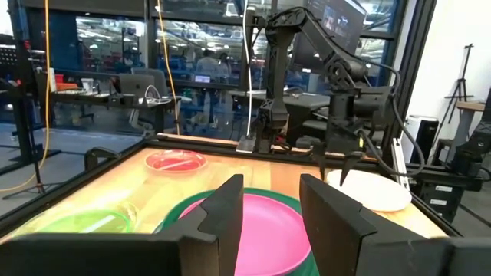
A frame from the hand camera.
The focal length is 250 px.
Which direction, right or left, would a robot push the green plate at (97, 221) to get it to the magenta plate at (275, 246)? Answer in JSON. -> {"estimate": "right"}
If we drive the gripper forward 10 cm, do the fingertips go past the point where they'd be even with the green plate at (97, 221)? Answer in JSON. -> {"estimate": false}
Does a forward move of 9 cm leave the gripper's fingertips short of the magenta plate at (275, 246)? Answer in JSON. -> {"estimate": true}
